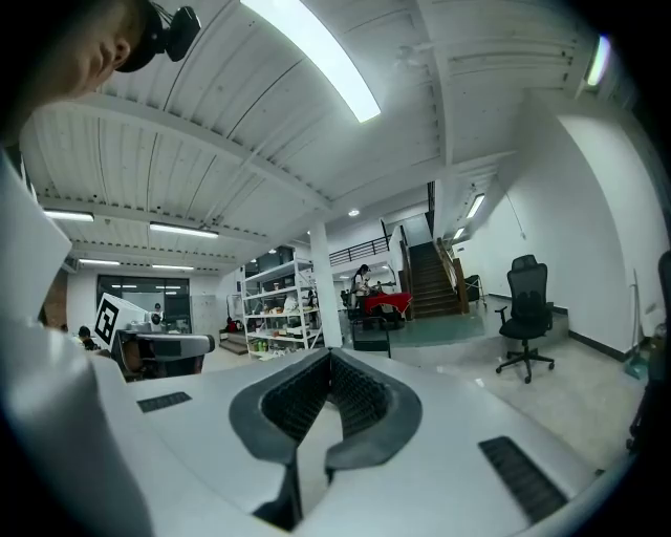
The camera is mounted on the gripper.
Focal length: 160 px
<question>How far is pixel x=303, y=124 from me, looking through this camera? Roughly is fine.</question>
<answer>1.2 m</answer>
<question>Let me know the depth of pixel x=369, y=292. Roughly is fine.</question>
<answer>3.7 m</answer>
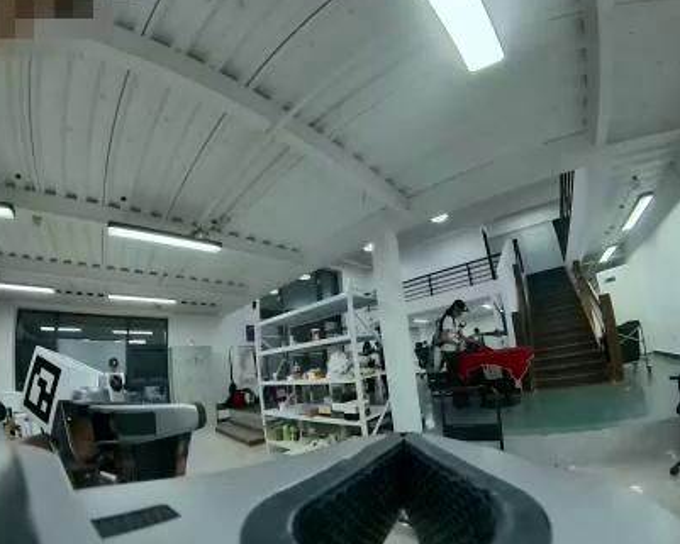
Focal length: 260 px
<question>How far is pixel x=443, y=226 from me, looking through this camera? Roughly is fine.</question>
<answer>8.0 m</answer>
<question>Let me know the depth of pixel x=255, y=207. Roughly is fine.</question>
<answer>2.9 m</answer>
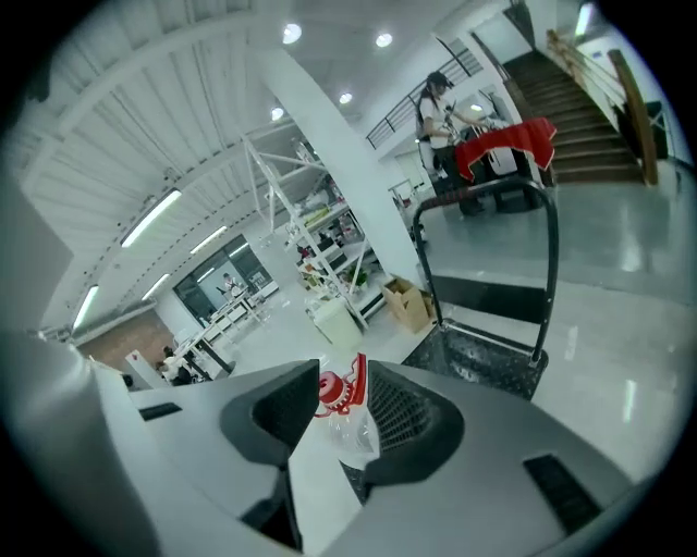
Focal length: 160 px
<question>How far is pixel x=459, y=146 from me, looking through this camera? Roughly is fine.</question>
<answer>1.1 m</answer>
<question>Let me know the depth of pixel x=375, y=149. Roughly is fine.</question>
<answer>6.4 m</answer>
